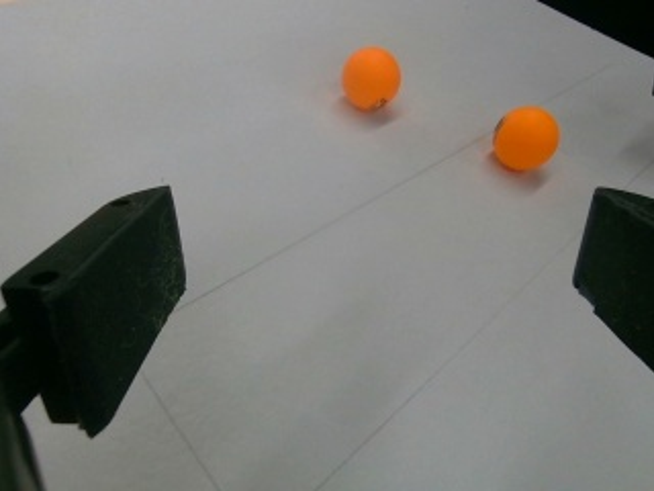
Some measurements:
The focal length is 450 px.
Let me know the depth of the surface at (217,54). 329 millimeters
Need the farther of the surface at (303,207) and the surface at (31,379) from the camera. The surface at (303,207)
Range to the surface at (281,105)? 300 millimeters
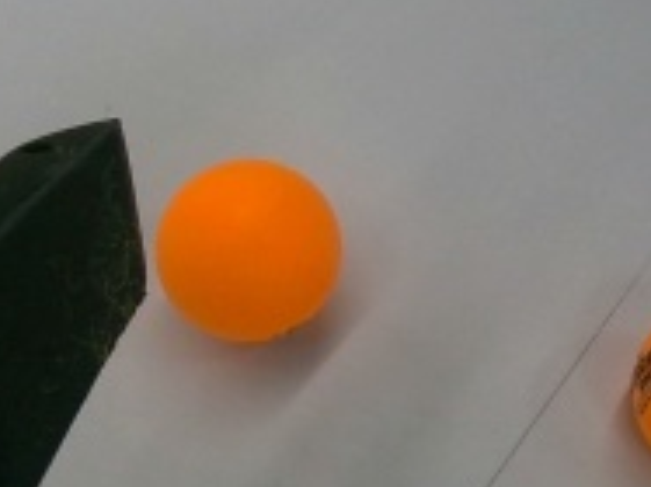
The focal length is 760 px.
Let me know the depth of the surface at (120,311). 97 millimeters
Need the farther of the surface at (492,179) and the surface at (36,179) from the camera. The surface at (492,179)
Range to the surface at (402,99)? 221 millimeters
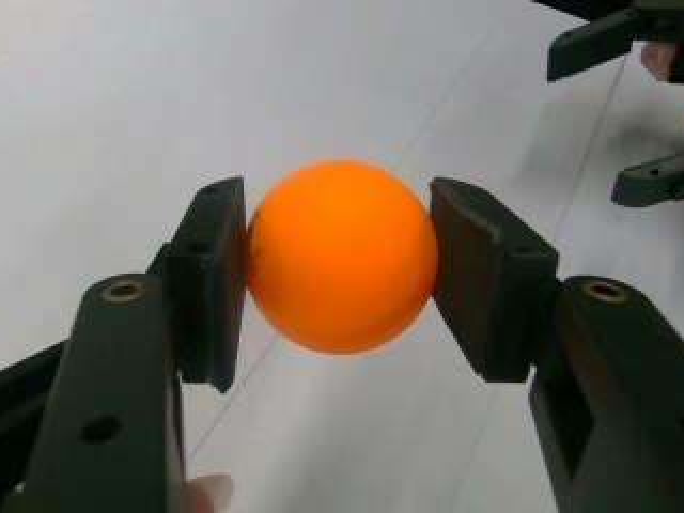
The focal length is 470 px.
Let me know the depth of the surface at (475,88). 317 millimeters
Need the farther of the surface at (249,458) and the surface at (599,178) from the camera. The surface at (599,178)
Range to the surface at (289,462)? 175 millimeters
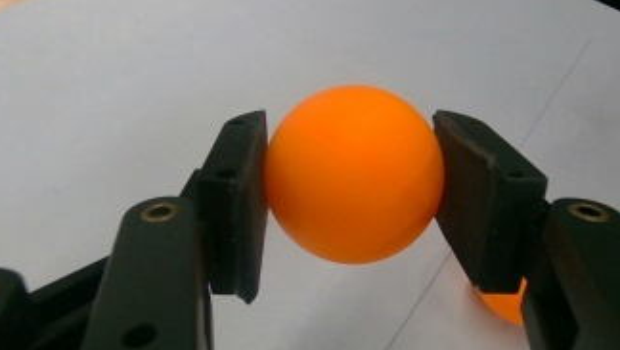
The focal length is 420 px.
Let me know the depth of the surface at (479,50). 293 millimeters
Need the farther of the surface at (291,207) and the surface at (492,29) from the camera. The surface at (492,29)
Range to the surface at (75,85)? 234 millimeters
